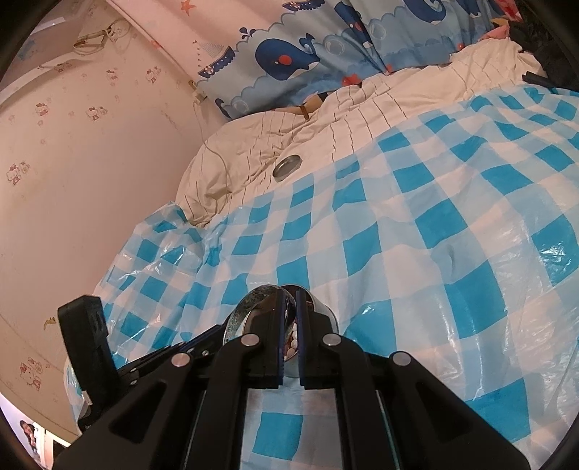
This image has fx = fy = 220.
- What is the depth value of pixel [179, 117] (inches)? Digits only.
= 40.0
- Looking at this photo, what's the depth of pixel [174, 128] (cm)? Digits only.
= 102.5
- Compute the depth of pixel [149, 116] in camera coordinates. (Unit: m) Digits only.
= 0.898
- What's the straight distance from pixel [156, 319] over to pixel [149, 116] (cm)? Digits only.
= 110.5
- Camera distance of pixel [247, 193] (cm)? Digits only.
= 71.3
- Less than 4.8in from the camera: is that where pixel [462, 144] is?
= No
